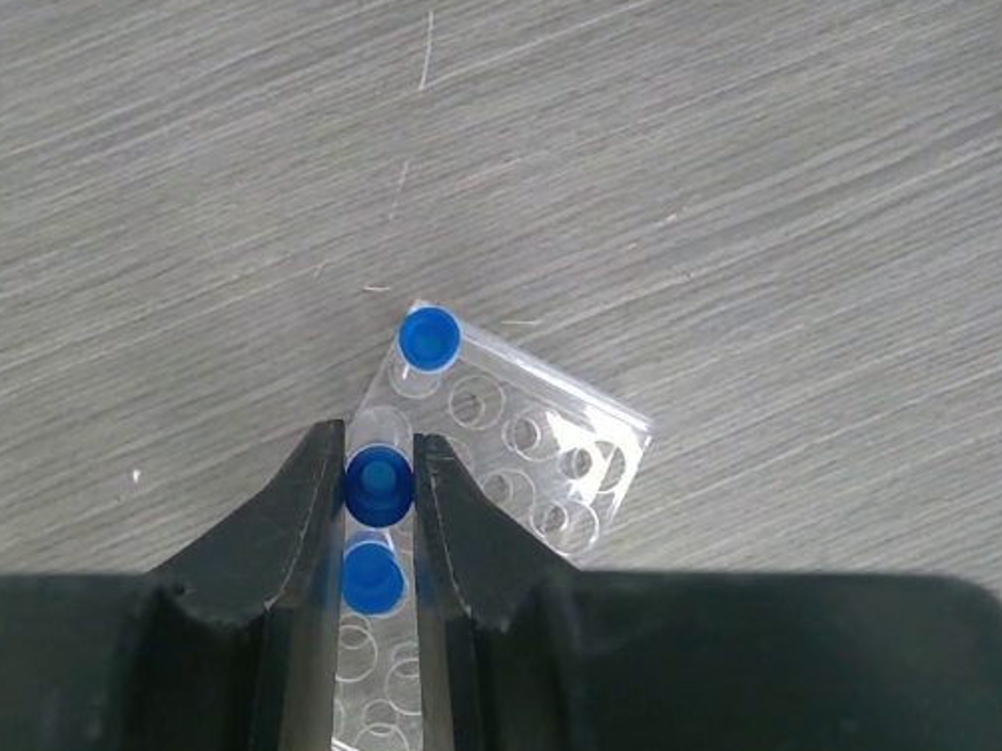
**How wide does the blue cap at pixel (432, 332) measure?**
Probably around 1.2 cm.

